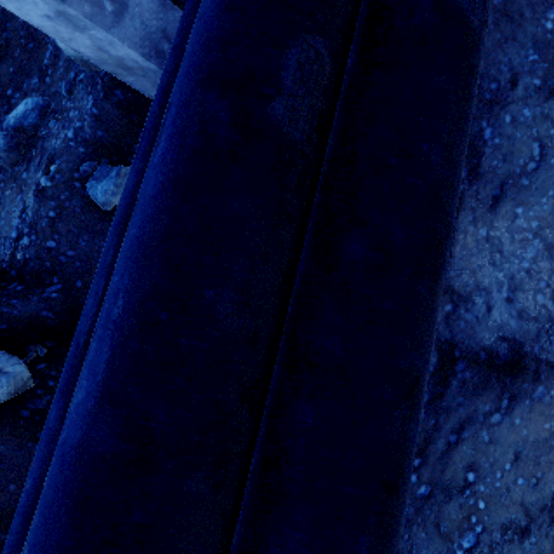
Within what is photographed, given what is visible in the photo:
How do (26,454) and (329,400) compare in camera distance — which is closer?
(329,400)

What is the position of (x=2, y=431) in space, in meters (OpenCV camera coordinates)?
(-2.33, 1.31, 5.32)

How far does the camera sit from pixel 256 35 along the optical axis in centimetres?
216

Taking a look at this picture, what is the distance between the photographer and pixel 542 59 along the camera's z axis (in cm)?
408

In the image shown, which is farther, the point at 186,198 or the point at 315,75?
the point at 315,75

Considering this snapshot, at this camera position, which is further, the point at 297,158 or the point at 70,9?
the point at 70,9

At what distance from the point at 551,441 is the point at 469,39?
2403 mm

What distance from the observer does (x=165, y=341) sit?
1.97 metres

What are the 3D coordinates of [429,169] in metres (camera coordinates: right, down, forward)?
(0.68, -0.48, 2.36)

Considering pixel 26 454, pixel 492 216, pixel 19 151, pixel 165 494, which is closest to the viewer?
pixel 165 494

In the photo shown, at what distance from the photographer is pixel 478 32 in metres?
2.57

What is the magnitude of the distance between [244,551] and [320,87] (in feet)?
6.13

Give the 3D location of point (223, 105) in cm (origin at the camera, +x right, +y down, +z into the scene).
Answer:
(-19, -66, 211)

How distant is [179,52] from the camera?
372 centimetres

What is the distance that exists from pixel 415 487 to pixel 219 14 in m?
3.14

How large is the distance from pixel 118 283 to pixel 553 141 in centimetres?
340

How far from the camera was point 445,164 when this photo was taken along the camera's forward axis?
7.88 ft

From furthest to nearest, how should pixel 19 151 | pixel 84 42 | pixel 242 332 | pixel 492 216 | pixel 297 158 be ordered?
pixel 19 151 → pixel 84 42 → pixel 492 216 → pixel 297 158 → pixel 242 332

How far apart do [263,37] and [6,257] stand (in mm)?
4985

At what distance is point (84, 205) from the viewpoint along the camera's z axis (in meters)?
6.04

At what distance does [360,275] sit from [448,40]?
1.20m

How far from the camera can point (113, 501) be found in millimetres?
1889

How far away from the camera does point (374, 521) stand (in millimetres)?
2148
